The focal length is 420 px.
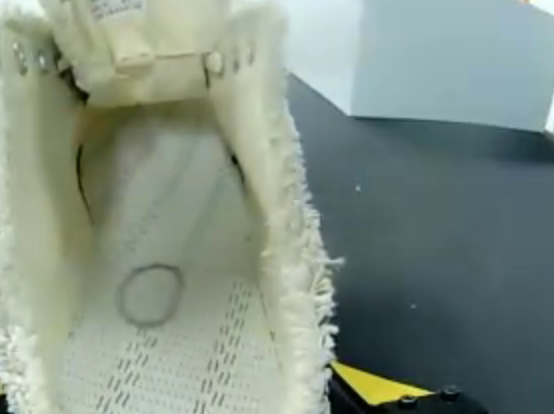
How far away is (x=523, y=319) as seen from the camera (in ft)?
0.54

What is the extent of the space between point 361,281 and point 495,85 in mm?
326

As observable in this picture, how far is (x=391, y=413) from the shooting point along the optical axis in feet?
0.25

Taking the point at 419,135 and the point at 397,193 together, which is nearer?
the point at 397,193

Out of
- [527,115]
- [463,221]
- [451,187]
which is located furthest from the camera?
[527,115]

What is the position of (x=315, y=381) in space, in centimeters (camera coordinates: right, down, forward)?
(0.8, 3.3, 7.7)

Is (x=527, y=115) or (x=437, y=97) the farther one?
(x=527, y=115)

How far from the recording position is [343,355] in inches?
5.50

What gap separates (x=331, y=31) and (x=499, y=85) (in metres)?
0.19

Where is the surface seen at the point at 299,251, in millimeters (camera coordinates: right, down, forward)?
(5, 9, 92)

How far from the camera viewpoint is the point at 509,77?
1.263ft

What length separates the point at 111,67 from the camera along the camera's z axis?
11.9 centimetres

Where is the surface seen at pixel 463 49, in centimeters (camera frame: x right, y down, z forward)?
(18.1, -14.5, 35.2)

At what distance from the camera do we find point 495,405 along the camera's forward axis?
0.12 meters

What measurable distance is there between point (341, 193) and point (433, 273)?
2.90 inches

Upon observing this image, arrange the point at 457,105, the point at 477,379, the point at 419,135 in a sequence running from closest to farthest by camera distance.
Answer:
the point at 477,379
the point at 419,135
the point at 457,105

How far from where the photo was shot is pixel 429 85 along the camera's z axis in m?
0.36

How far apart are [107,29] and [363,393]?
0.12m

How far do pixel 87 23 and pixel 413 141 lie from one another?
276 mm

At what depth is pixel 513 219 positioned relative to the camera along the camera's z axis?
24.3 centimetres

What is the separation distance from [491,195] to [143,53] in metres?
0.24

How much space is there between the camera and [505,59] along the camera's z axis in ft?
1.22
